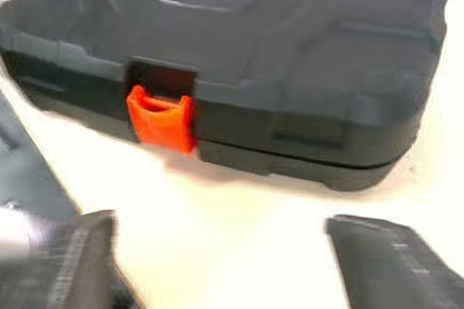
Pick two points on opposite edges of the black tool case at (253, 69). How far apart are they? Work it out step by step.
True size ≈ 21.3 cm
Edge pixels: (7, 69), (435, 69)
Apparent size = 435 - 7 = 428 px
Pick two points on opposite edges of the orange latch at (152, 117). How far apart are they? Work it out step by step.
True size ≈ 3.0 cm
Edge pixels: (129, 112), (191, 126)
Apparent size = √((191 - 129)² + (126 - 112)²) = 64 px
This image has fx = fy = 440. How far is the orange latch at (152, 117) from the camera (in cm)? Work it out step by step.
Distance = focal length × true size / apparent size = 440 × 3.0 / 64 = 20.6 cm
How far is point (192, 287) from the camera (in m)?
0.23
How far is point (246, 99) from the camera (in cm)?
18.6
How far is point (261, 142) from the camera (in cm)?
20.3
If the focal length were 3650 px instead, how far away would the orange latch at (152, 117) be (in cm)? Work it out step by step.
Distance = focal length × true size / apparent size = 3650 × 3.0 / 64 = 171.1 cm
